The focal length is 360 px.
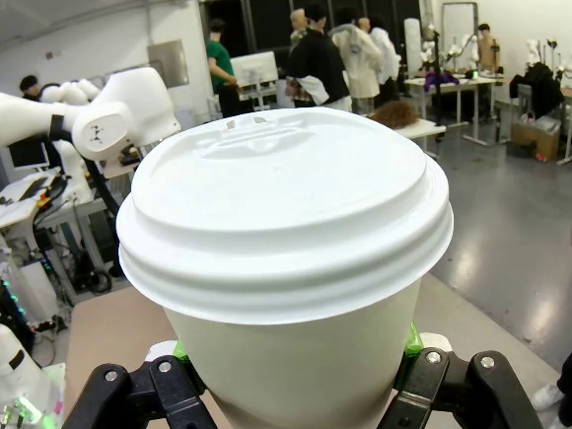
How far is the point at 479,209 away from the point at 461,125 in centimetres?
281.1

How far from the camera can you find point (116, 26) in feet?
16.444

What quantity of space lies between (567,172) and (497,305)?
2607 mm

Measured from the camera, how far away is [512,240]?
231.9 cm

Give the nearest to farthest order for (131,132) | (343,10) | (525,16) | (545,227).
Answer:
(131,132) → (545,227) → (343,10) → (525,16)

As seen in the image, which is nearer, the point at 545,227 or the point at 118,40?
the point at 545,227

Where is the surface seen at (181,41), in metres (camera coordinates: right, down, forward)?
(-1.805, -3.021, 5.607)

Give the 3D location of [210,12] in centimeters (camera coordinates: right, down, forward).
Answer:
(-131.7, -358.1, 557.1)

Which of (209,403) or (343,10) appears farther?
(343,10)

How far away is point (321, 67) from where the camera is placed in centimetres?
280.9

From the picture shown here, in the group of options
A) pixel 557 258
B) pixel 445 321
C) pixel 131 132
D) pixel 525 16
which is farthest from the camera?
pixel 525 16

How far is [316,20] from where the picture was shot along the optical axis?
2725mm

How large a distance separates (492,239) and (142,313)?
245.7cm

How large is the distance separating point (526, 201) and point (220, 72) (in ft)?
11.530

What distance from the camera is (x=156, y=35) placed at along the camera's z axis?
537.0 cm

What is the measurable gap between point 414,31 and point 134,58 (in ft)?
17.579

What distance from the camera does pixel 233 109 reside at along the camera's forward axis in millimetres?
4328

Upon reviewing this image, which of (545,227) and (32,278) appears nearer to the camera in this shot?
(32,278)

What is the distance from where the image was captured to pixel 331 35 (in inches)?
121.32

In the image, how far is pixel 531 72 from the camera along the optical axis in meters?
3.329

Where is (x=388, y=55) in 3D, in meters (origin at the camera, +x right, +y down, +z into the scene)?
(1.243, -1.919, 3.947)

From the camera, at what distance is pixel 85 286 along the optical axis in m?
2.125

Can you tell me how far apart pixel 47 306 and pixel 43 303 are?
0.036 metres
